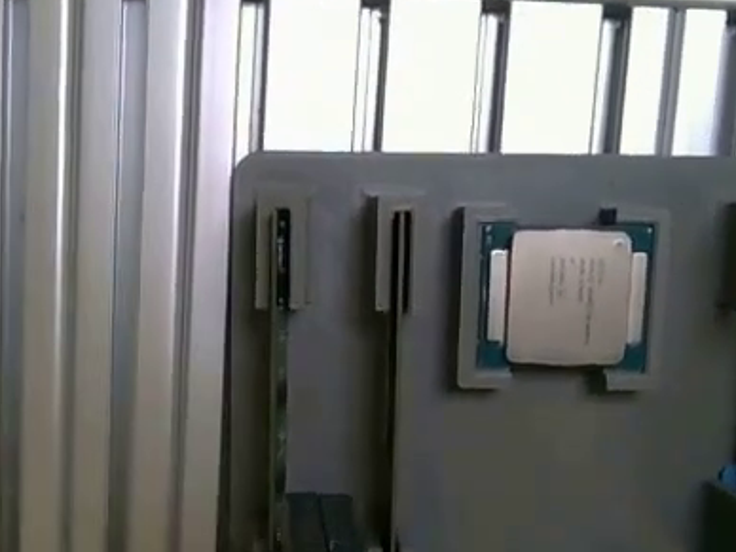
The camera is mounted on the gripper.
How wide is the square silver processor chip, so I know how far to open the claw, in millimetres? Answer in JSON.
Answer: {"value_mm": 37}
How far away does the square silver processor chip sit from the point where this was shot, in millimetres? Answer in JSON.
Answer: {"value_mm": 231}
